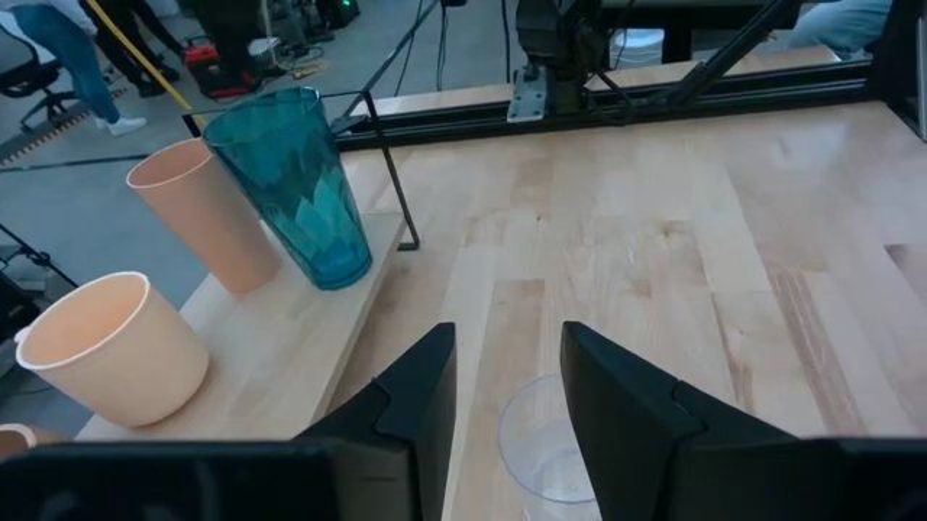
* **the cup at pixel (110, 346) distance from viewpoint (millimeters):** 293
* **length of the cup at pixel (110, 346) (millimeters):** 110
